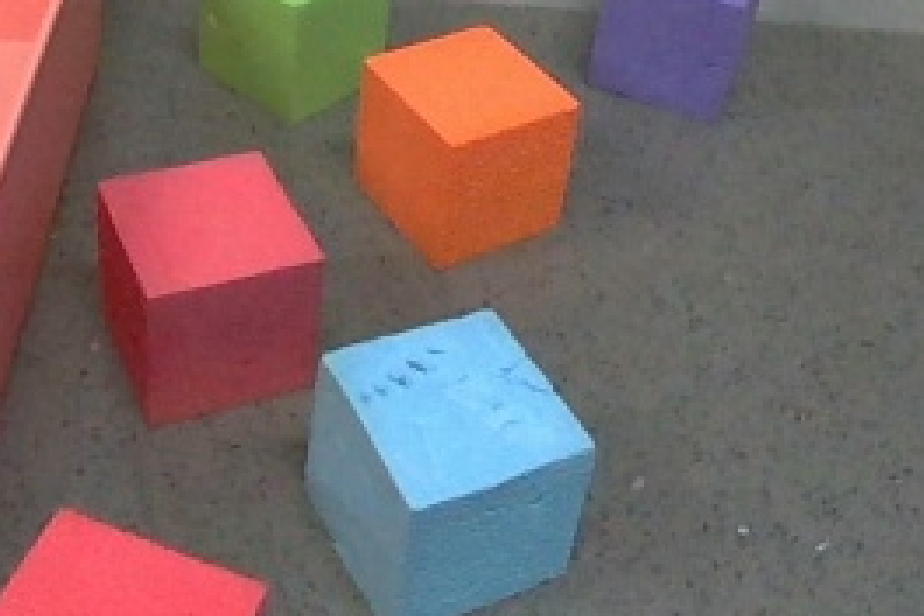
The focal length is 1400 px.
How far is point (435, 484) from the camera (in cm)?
37.3
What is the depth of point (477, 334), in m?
0.42
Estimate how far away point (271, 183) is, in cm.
47.9
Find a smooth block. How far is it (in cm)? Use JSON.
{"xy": [449, 467], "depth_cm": 37.9}
